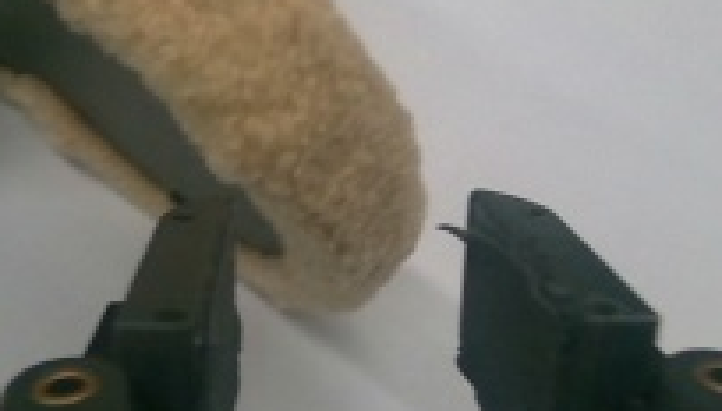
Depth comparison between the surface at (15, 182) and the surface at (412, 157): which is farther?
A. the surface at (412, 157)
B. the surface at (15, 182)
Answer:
B. the surface at (15, 182)
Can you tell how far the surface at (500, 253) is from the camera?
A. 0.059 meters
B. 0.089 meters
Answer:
B. 0.089 meters
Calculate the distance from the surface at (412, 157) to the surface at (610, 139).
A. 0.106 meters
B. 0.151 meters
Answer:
B. 0.151 meters
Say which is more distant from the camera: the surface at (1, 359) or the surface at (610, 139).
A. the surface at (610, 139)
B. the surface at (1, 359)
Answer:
A. the surface at (610, 139)
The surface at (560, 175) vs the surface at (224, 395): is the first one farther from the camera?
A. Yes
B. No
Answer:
A. Yes
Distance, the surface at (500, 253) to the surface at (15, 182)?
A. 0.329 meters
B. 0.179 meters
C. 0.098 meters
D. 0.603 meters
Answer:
B. 0.179 meters
